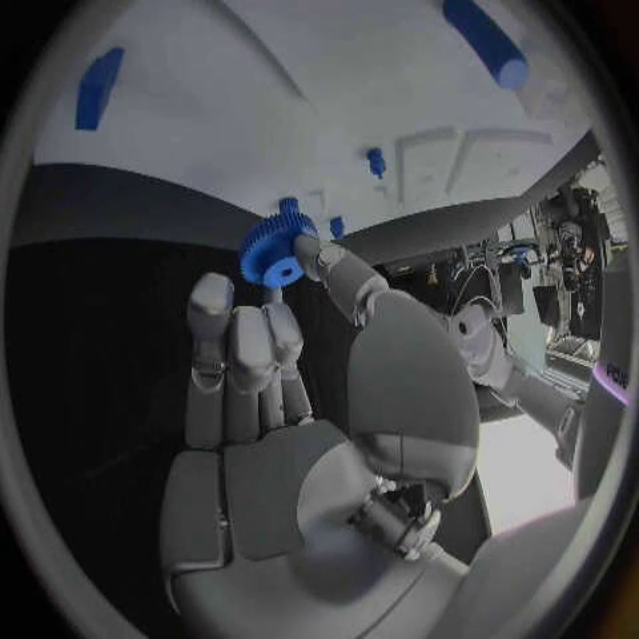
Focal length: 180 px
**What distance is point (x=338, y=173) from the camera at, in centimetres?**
Around 15.0 cm.

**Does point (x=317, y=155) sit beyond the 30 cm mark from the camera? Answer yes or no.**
No

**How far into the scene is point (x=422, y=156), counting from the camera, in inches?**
It's roughly 4.6 in from the lens.

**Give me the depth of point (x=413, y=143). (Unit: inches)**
Roughly 4.2 in.

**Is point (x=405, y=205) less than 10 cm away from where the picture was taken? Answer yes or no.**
No

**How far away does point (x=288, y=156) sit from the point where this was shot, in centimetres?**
The camera is 12.0 cm from point (x=288, y=156).

